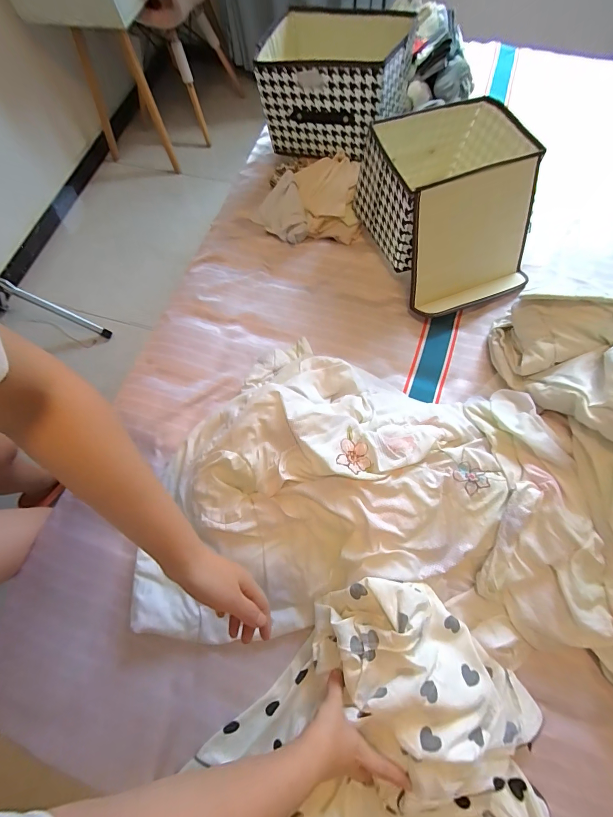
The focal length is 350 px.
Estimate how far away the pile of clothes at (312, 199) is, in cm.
75.7
